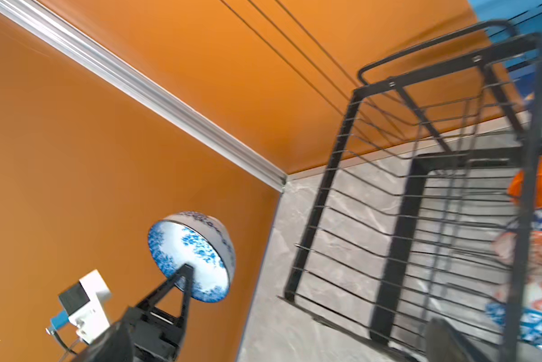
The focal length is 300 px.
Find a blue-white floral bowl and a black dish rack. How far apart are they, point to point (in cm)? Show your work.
Blue-white floral bowl: pixel (187, 238), depth ≈ 37.0 cm
Black dish rack: pixel (395, 258), depth ≈ 46.3 cm
Difference across the image ≈ 29.3 cm
Depth difference = 46.3 - 37.0 = 9.3 cm
Straight-line distance = √(difference across the image² + depth difference²) = √(29.3² + 9.3²) = 30.7 cm
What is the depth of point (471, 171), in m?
0.486
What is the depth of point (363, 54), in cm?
50.3
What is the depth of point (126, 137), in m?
0.700
